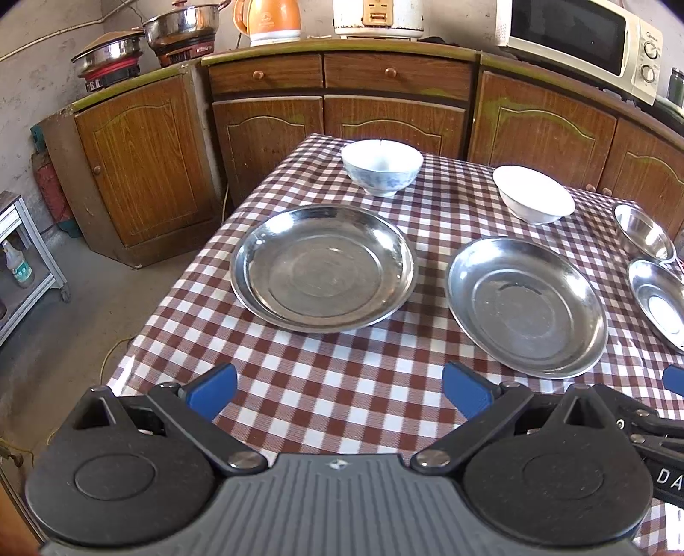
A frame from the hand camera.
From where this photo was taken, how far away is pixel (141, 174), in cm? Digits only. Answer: 84.5
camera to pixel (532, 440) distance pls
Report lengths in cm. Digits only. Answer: 5.9
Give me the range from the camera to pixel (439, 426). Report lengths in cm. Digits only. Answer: 25.2
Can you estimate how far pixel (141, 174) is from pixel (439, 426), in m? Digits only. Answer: 1.069
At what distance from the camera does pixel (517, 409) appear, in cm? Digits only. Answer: 7.6
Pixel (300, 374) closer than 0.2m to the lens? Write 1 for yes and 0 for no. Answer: 0
